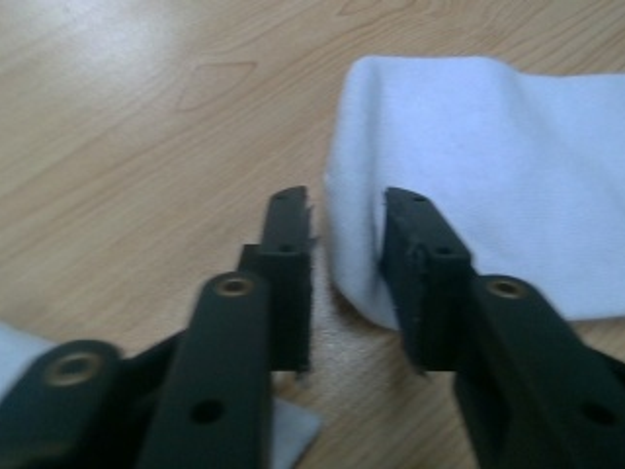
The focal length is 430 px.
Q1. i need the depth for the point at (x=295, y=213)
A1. 8.9 cm

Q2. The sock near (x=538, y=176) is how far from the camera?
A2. 10.6 cm

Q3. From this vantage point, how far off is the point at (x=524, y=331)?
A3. 6.2 cm

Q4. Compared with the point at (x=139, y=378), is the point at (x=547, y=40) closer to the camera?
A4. Nope

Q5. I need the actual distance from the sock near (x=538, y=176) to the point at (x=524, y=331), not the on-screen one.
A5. 5.9 cm

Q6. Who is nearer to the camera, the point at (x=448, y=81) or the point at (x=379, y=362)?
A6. The point at (x=379, y=362)

